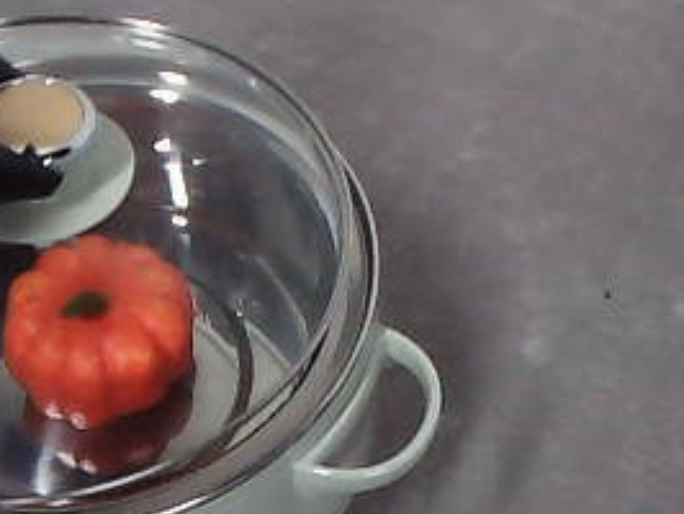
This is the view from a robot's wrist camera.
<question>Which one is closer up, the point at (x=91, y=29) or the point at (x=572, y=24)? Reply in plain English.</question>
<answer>Looks like the point at (x=91, y=29).</answer>
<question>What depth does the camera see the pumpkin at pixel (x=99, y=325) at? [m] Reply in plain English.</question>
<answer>0.477 m, roughly.</answer>
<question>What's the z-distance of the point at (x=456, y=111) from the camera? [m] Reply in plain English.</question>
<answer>The point at (x=456, y=111) sits about 0.722 m away.</answer>
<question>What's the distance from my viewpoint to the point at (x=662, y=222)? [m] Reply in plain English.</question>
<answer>The depth is 0.675 m.</answer>
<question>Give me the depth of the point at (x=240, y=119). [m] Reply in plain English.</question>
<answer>About 0.523 m.</answer>
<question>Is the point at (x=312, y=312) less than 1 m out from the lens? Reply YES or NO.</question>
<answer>YES</answer>
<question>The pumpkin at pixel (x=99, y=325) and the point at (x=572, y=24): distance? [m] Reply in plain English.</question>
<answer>Roughly 0.439 m.</answer>
